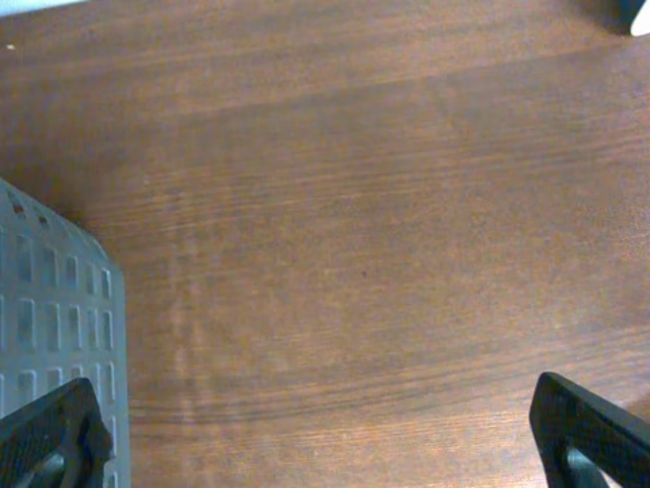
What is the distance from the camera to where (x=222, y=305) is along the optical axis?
0.36 m

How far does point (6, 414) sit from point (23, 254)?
0.08 metres

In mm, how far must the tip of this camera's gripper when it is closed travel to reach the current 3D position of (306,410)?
263

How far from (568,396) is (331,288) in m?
0.28

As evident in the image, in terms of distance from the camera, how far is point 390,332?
0.35 m

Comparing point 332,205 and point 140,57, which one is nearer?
point 332,205

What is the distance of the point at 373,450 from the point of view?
329 mm

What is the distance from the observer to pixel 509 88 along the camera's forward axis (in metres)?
0.38

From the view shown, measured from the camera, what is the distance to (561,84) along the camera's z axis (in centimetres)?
37.9

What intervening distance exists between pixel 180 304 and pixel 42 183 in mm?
184

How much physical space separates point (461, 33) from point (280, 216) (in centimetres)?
23.4

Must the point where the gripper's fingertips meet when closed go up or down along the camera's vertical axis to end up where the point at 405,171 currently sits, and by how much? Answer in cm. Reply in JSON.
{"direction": "up", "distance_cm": 9.6}

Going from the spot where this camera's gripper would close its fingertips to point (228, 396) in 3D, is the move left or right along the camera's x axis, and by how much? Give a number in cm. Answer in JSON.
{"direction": "left", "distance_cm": 7.5}

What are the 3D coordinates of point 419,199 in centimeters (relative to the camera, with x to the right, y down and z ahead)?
(7.8, -3.7, 36.9)

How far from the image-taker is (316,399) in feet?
1.12

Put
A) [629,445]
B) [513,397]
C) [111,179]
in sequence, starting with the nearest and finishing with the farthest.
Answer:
1. [629,445]
2. [513,397]
3. [111,179]

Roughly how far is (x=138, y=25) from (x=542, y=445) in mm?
493

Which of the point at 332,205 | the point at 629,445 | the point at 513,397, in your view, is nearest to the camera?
the point at 629,445

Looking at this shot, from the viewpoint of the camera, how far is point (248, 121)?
401 millimetres

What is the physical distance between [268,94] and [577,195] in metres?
0.28

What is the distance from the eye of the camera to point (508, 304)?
34.3 centimetres

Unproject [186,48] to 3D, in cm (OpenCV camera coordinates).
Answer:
(-13.5, -19.1, 42.5)

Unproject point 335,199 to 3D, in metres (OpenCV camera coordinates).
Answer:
(0.009, -0.037, 0.376)

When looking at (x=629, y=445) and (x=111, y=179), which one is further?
(x=111, y=179)

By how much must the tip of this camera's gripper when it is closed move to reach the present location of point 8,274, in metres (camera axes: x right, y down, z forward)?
(-0.158, -0.019, 0.123)

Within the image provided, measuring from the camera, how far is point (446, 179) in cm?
37.0

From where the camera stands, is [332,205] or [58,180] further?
[58,180]
